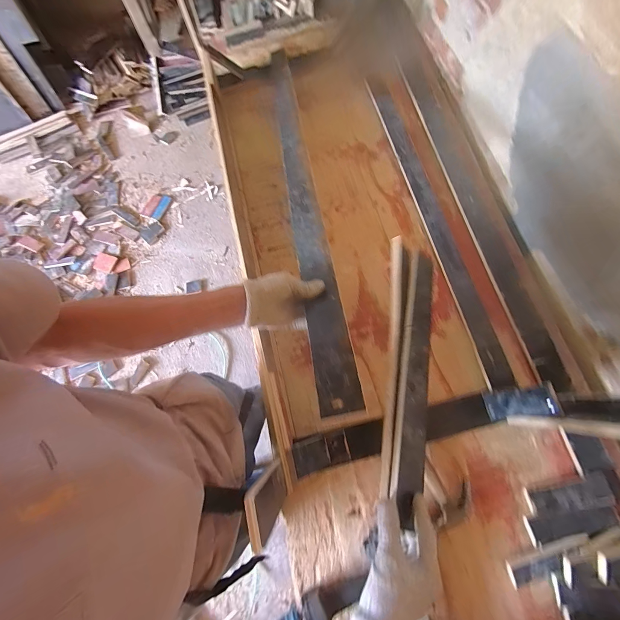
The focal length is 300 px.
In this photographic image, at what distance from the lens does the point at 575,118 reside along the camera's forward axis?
25.89 inches

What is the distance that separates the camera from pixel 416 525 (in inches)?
15.98

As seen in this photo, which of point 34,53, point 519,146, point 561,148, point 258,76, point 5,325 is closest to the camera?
point 5,325

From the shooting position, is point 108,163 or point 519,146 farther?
point 108,163

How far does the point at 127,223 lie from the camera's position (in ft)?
5.87

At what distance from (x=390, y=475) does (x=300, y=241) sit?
0.41 m

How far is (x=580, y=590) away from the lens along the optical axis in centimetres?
59.6

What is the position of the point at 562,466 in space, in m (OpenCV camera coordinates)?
(0.570, 0.352, 0.679)

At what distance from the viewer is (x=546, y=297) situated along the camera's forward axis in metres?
0.83

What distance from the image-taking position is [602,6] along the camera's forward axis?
1.833 feet

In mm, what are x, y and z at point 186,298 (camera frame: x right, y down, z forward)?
(-180, -16, 437)

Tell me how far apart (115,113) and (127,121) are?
97 millimetres

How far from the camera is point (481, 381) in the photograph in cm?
74.7

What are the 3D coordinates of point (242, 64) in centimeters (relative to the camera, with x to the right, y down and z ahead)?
(-26.8, -98.0, 120.2)

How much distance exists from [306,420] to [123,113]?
235.8 cm

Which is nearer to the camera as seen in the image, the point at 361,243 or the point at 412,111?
the point at 361,243

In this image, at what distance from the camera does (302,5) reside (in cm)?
121.2

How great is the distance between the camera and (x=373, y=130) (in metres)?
1.01

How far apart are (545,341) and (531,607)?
1.932 ft

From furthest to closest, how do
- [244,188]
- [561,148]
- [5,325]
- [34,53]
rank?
[34,53]
[244,188]
[561,148]
[5,325]

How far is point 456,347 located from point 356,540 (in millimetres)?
525

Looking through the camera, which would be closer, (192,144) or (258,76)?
(258,76)

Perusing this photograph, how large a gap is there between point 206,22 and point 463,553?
2841 millimetres
